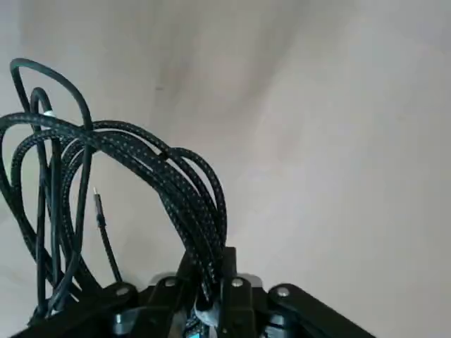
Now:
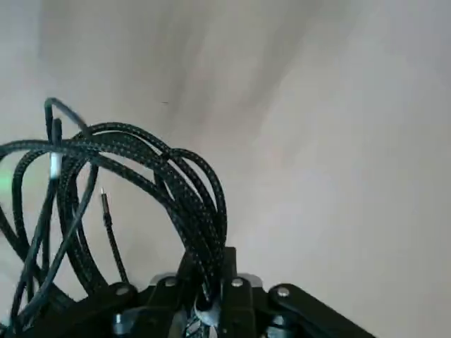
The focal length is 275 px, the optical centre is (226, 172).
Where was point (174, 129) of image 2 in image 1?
[173, 117]
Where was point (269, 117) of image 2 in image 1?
[273, 101]
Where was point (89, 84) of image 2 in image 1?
[81, 71]
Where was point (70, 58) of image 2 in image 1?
[60, 44]
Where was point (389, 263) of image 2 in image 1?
[399, 250]
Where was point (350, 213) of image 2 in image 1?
[359, 200]
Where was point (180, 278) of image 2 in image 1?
on the gripper
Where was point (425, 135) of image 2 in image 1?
[439, 115]
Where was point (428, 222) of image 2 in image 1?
[440, 207]
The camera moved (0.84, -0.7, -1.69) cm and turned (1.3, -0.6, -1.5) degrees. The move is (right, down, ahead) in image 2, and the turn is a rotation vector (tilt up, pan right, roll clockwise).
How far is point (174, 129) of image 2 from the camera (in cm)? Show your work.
Match in image 1: (173, 117)
Lens distortion: small
Without the rotation = (173, 117) rotated by (-1.3, 0.6, 1.5) degrees = (178, 122)
Parallax in y = 122 - 129 = -7 px, too small to triangulate
Depth ≈ 39.7 cm
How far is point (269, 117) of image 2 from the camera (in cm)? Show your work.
Match in image 1: (273, 101)
Lens distortion: small
Without the rotation = (273, 101) rotated by (-1.3, 0.6, 1.5) degrees = (277, 109)
Parallax in x = 277 - 269 = 8 px, too small to triangulate
Depth ≈ 35.4 cm
